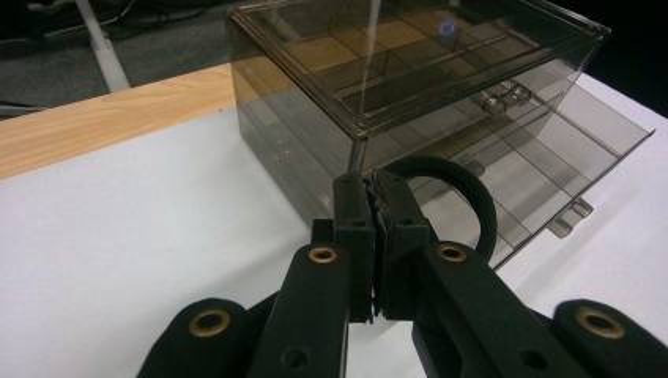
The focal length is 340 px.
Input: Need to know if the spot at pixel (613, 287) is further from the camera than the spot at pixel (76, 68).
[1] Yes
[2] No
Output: [2]
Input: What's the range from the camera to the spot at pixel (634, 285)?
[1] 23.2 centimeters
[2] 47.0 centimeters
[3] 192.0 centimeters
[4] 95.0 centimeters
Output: [1]
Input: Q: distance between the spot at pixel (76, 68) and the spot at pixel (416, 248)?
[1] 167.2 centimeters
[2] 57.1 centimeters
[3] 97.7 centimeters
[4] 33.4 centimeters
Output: [1]
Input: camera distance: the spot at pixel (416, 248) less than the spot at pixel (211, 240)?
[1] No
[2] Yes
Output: [2]
